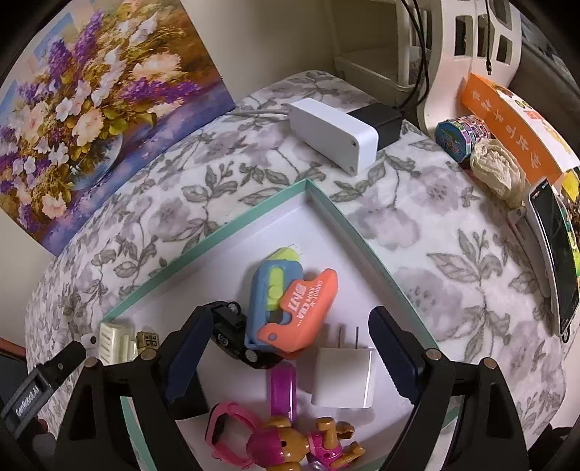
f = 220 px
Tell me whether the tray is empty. No, the tray has several small objects in it.
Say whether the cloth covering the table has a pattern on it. Yes, the cloth has a pattern of leaves and flowers.
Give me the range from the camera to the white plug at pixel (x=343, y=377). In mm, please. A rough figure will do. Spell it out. One hundred twenty-one millimetres.
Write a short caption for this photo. A robot gripper hovers over a tray of small colorful objects on a leaf-patterned tablecloth.
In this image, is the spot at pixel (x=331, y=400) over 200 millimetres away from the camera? Nope.
